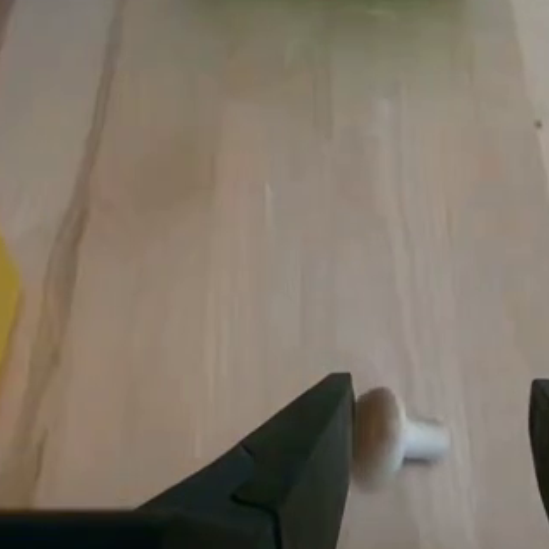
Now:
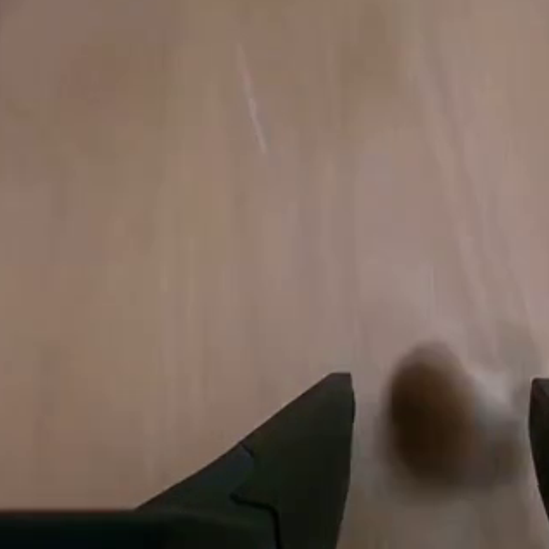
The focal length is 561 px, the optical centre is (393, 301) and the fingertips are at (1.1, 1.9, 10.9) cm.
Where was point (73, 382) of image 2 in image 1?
[150, 402]
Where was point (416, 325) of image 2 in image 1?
[371, 374]
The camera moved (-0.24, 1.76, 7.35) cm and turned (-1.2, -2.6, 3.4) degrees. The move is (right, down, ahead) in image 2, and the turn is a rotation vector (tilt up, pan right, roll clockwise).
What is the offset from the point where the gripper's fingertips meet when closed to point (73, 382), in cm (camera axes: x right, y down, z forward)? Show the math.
Match in image 1: (150, 402)
Lens distortion: small
Corrected for the turn = (150, 402) rotated by (1.2, 2.6, -3.4) degrees = (186, 401)
Shift in x = 186 - 73 = 113 px
Pixels from centre = 186 - 393 = -207 px
Depth = (focal length * move right - pixels from centre * move ahead) / shift = (561 * (-0.24) - (-207) * 7.35) / 113 = (-134.64 - (-1521.45)) / 113 = 1386.81 / 113 = 12.3 cm
Right of the camera = (x - centre x) * depth / focal length = (73 - 393) * 12.3 / 561 = -7.0 cm
Down from the camera = (y - centre y) * depth / focal length = (382 - 301) * 12.3 / 561 = 1.8 cm
From the fingertips = (right, down, depth) - fingertips = (-7.0, 1.8, 12.3) - (1.1, 1.9, 10.9) = (-8.1, -0.1, 1.4) cm
Would the fingertips close on that exact spot? no
